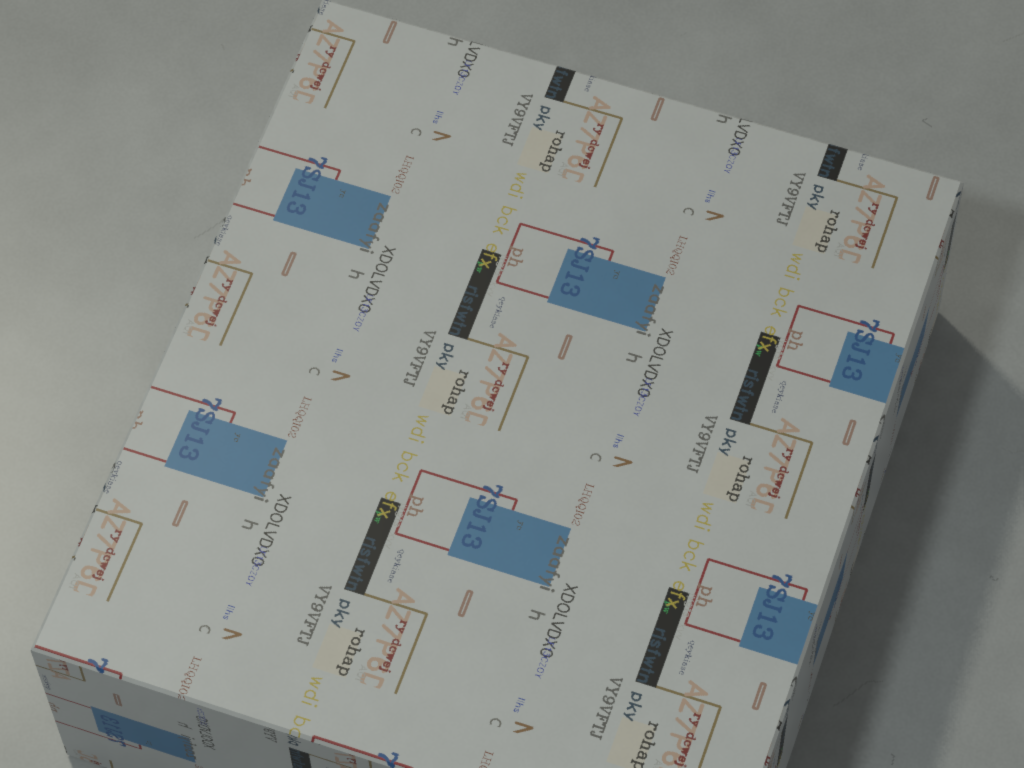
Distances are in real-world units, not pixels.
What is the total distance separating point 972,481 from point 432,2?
193mm

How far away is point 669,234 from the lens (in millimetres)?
795

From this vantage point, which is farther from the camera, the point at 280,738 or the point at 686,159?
the point at 686,159

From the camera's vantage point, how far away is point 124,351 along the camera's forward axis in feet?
2.81

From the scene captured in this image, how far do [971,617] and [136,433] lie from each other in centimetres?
20.3

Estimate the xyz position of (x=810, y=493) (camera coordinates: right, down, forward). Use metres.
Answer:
(0.066, 0.024, 0.764)

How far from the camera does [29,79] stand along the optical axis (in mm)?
893

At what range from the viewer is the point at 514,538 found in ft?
2.49

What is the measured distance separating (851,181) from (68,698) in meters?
0.22

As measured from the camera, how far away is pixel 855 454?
76.8cm

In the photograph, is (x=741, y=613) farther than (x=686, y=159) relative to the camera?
No

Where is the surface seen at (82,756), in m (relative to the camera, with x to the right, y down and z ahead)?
(-0.100, 0.087, 0.802)

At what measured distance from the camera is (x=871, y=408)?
77.4cm

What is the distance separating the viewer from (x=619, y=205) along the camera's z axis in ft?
2.62

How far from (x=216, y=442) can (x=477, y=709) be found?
3.44 inches

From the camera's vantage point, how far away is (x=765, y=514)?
76.2 centimetres

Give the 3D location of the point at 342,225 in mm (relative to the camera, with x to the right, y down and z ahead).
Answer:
(-39, -37, 798)

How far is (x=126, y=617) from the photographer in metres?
0.75

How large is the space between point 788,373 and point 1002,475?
84mm

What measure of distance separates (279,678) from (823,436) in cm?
13.3
